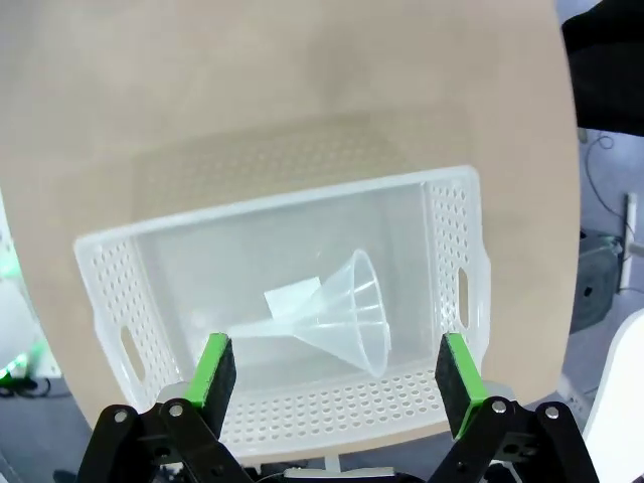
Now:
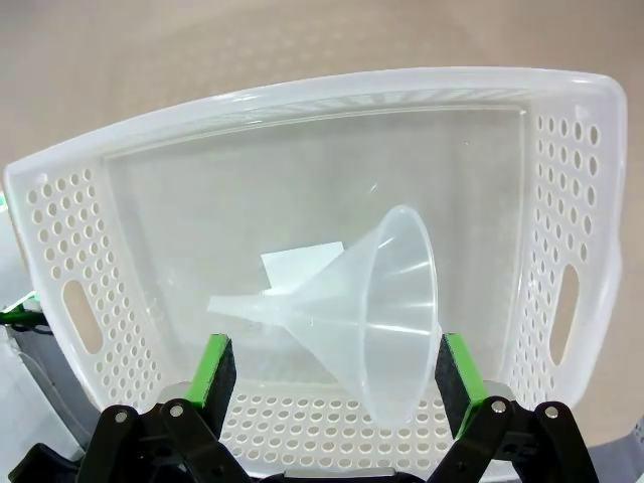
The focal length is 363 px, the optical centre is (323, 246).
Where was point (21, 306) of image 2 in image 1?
[9, 373]
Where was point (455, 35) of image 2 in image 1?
[379, 139]
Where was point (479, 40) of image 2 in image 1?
[393, 141]
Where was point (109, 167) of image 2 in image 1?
[137, 240]
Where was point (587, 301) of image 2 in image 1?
[474, 285]
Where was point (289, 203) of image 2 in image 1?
[280, 255]
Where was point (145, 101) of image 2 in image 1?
[169, 188]
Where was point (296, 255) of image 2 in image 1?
[286, 289]
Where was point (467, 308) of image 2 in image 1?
[402, 310]
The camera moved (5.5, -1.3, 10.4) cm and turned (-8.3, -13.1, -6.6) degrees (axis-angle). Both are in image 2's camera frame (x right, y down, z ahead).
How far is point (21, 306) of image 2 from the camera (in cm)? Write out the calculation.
Same point in image 1: (9, 373)
Lens distortion: too large to triangulate
Depth by eye ≈ 42.6 cm
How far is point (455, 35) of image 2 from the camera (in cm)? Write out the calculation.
Same point in image 1: (379, 139)
Lens distortion: too large to triangulate
Depth by eye ≈ 15.4 cm
